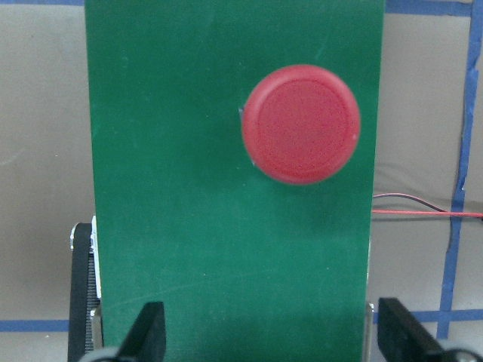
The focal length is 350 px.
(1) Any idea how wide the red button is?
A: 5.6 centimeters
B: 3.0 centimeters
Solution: A
